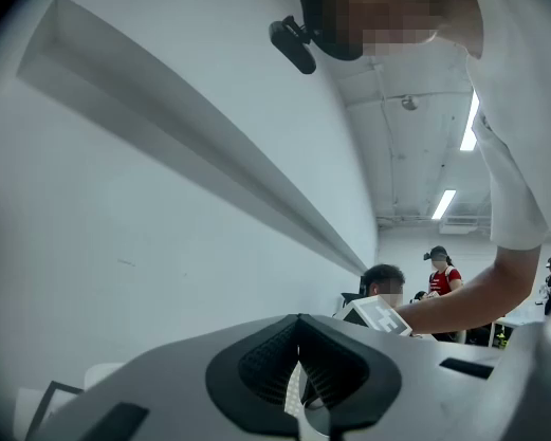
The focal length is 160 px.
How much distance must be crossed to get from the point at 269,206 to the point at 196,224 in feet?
1.210

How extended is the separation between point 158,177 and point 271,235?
0.536 metres

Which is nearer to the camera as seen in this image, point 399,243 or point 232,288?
point 232,288

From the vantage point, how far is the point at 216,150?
0.569m

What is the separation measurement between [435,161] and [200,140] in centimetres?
311.6

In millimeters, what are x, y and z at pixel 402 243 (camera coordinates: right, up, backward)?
(3327, -585, -3393)

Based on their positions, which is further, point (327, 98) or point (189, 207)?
point (327, 98)

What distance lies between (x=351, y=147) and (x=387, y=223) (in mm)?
3094

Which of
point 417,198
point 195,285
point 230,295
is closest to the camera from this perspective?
point 195,285

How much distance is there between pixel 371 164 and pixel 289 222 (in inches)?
88.17

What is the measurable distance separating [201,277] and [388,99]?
7.383ft

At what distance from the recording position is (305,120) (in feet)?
2.596

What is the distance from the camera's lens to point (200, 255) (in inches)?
20.43

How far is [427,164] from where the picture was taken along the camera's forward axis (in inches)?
73.16

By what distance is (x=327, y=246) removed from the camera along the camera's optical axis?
1345 millimetres

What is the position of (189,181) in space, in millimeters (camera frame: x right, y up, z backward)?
(-284, 130, -504)

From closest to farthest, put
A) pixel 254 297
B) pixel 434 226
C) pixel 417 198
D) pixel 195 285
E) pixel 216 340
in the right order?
pixel 216 340, pixel 195 285, pixel 254 297, pixel 417 198, pixel 434 226

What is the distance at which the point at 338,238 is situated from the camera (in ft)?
3.938

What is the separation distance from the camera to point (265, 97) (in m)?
0.549

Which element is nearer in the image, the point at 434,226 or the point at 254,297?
the point at 254,297

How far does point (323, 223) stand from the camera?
3.280 feet

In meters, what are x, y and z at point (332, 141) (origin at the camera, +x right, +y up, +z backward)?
(0.425, 0.624, -1.122)

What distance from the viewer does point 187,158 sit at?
49.6cm
